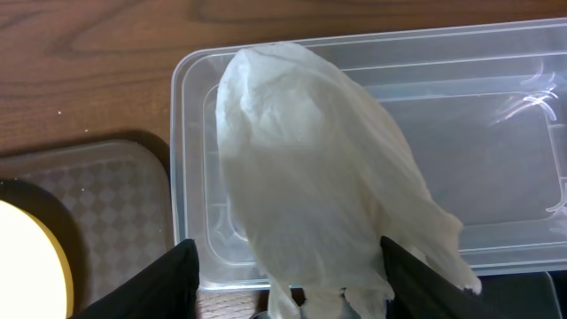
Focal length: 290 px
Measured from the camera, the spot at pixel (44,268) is 242 millimeters away.
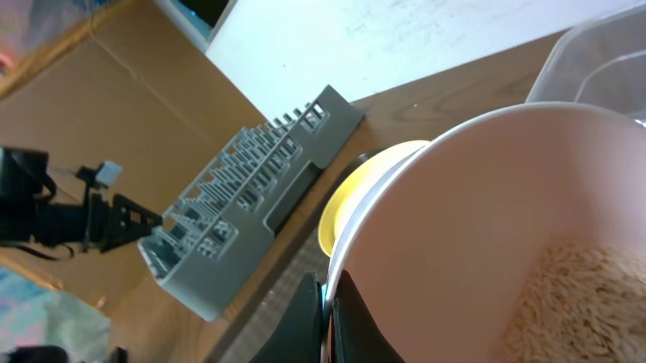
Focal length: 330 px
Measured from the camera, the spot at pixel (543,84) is 209 millimeters away.
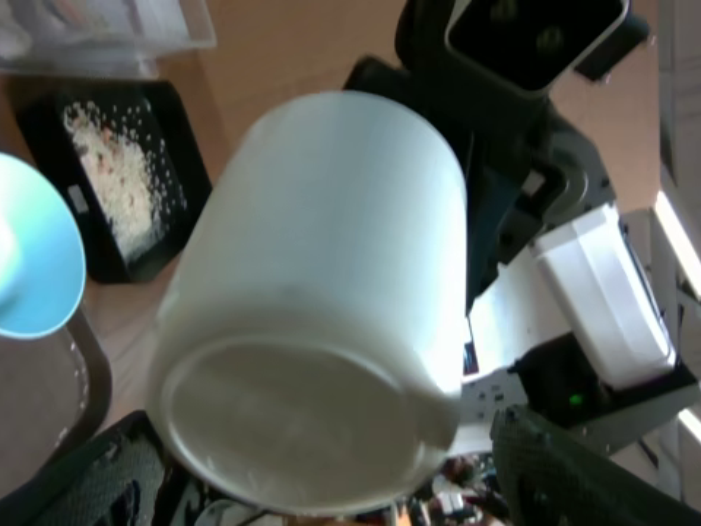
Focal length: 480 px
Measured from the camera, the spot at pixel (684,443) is 3727 millimeters away.
